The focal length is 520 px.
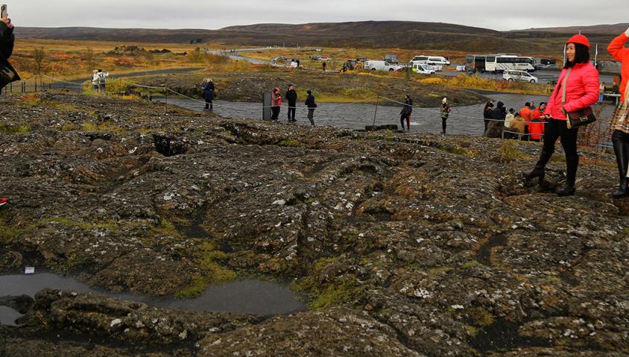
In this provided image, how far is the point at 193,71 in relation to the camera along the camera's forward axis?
167ft

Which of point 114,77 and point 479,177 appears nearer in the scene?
point 479,177

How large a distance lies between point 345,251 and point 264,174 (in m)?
2.85

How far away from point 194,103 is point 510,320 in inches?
1162

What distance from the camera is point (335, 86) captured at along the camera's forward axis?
141 feet

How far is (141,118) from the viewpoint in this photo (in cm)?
1445

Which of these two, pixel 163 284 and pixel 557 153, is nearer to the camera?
pixel 163 284

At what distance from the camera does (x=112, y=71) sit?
52.3 m

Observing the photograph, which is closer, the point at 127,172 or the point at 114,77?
the point at 127,172

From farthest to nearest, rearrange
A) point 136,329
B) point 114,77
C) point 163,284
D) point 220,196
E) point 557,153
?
1. point 114,77
2. point 557,153
3. point 220,196
4. point 163,284
5. point 136,329

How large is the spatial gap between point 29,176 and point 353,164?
516cm

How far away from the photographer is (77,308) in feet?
14.9

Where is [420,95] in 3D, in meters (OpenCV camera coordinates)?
(8.83, -6.94, 43.15)

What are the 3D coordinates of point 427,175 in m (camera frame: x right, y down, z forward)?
(1.83, -0.05, 8.43)

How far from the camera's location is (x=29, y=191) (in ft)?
24.0

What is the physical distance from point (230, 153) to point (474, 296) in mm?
6337

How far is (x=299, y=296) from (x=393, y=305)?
3.40ft

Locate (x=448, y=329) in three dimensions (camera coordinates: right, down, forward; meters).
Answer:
(1.10, 1.24, 4.30)

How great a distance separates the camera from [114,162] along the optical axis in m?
9.39

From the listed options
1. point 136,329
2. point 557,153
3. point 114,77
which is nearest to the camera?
point 136,329

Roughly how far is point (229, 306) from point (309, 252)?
4.39 ft

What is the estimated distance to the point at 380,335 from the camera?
13.3 ft

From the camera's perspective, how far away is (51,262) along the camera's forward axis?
5.71 metres
